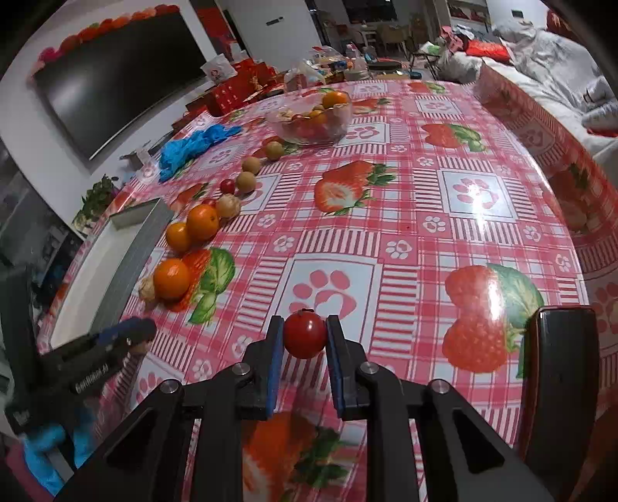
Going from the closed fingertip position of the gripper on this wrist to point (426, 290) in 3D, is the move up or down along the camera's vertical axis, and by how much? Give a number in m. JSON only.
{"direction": "up", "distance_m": 0.019}

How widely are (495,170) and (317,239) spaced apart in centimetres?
21.2

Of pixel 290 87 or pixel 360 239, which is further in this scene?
pixel 290 87

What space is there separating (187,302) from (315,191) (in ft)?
0.551

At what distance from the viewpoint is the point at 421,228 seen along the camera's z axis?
0.172 meters

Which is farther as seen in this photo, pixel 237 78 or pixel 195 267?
pixel 237 78

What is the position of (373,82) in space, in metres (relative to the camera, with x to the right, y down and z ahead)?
(0.165, -0.424, 0.414)

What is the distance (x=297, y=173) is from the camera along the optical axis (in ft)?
0.873

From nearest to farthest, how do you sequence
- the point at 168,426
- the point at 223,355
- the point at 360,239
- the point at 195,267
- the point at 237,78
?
the point at 168,426 < the point at 223,355 < the point at 360,239 < the point at 195,267 < the point at 237,78

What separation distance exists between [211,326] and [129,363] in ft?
0.390

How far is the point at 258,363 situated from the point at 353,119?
366 mm

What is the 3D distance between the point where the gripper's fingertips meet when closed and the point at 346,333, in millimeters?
32

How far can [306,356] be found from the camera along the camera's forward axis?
0.364 feet

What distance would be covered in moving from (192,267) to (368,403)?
0.218 m

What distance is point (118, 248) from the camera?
0.328 meters

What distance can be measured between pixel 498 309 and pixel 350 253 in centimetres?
11.8

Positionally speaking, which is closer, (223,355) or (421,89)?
(223,355)

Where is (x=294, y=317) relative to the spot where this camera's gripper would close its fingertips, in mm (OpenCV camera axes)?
(-5, -10, -15)

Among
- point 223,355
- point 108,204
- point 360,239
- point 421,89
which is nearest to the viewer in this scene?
point 223,355

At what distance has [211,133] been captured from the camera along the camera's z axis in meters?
0.441

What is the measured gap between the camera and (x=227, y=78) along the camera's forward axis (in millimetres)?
1746

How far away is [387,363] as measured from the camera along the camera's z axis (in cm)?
12.6

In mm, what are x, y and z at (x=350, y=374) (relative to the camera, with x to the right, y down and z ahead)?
(17, 39, 77)

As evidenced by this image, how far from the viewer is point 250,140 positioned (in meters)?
0.386

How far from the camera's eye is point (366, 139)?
0.268 metres

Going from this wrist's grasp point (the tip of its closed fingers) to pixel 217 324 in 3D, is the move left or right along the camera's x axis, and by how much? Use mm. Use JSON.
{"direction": "left", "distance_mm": 70}

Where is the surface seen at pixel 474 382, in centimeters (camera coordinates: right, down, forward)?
(10.1, 6.9, 9.9)
